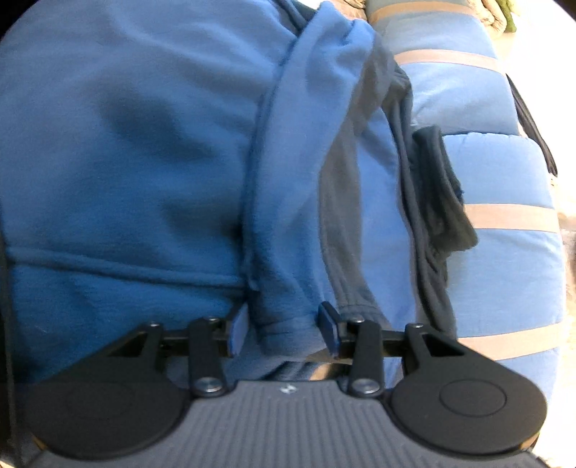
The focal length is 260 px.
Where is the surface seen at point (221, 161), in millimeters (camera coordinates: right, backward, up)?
(-41, -162, 54)

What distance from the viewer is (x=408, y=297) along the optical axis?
13.45 inches

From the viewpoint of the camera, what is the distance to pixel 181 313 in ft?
0.431

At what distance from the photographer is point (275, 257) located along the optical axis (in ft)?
0.447

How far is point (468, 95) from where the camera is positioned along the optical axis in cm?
40.5

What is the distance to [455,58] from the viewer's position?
40.9 cm

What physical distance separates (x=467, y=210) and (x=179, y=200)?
0.453 meters

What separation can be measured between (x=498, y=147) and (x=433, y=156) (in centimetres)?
20.4

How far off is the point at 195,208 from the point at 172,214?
0.048 feet

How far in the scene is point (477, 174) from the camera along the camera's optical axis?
388 mm

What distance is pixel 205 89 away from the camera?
161 millimetres

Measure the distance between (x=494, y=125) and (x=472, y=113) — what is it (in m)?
0.057

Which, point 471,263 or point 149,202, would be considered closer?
point 149,202

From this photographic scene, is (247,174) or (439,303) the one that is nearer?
(247,174)

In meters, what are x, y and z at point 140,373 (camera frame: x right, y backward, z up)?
(-0.038, -0.057, -0.033)

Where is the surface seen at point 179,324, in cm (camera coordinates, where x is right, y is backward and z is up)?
(-5.5, -12.9, -4.0)

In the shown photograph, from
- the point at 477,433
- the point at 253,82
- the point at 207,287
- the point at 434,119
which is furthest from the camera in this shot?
the point at 434,119

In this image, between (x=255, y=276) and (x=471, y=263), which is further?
(x=471, y=263)

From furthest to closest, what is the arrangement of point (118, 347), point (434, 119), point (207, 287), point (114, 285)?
point (434, 119), point (207, 287), point (114, 285), point (118, 347)

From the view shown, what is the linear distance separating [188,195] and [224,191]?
0.076ft

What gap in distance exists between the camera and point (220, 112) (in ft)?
0.552

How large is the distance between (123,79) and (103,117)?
0.029 meters

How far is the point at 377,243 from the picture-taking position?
32.0 cm
